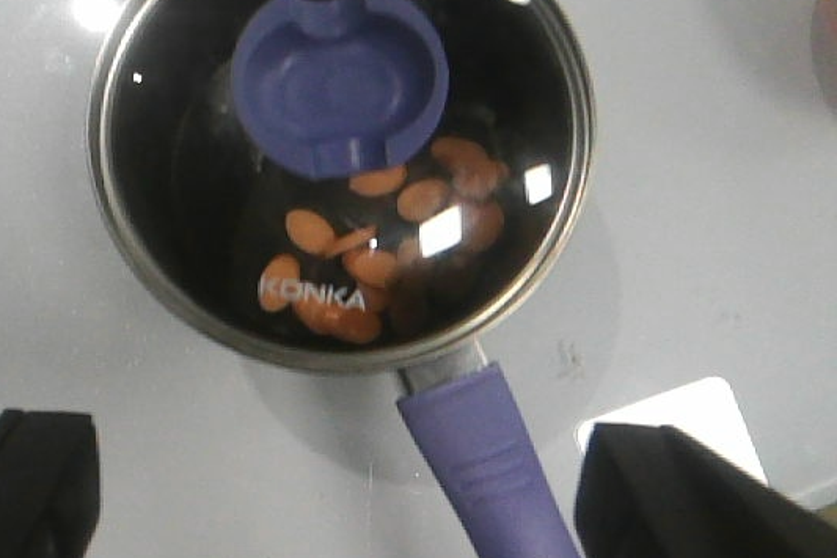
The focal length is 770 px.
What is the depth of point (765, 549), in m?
0.077
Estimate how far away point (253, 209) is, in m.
0.339
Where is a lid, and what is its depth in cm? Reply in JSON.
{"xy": [343, 266], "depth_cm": 33.2}
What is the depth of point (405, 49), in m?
0.214
